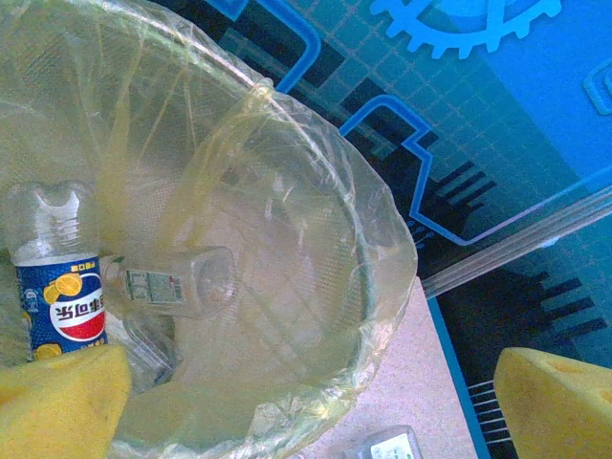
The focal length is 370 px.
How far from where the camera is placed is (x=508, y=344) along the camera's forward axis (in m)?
0.806

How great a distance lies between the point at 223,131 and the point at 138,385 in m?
0.264

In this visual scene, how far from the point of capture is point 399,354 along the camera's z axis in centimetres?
72.0

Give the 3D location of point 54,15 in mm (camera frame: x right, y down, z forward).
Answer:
(-138, -116, 201)

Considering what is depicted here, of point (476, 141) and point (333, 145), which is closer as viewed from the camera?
point (333, 145)

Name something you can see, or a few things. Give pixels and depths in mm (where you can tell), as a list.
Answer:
- clear bottle (173, 281)
- blue-label bottle (57, 306): 279 mm

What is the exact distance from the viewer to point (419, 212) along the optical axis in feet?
2.412

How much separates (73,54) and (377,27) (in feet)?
1.088

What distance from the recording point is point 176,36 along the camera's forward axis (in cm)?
25.1

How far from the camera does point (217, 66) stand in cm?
27.3

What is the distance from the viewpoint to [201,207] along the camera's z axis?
34.9 cm

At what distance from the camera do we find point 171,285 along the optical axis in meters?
0.318

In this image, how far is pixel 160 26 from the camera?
0.795ft

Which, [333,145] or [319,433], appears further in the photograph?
[333,145]

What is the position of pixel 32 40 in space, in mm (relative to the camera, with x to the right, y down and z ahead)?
(-149, -103, 201)

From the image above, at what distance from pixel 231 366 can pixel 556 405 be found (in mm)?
269

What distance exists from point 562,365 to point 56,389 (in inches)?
4.00

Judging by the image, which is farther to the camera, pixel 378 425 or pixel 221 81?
pixel 378 425
